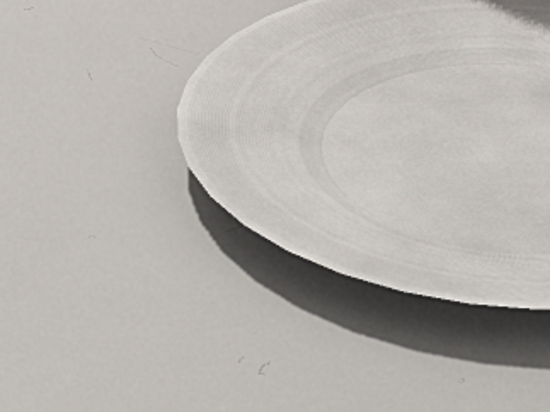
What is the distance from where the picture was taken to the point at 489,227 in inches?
23.54

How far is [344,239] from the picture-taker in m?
0.576

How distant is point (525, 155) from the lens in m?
0.635

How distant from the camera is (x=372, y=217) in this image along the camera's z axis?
60.1 cm
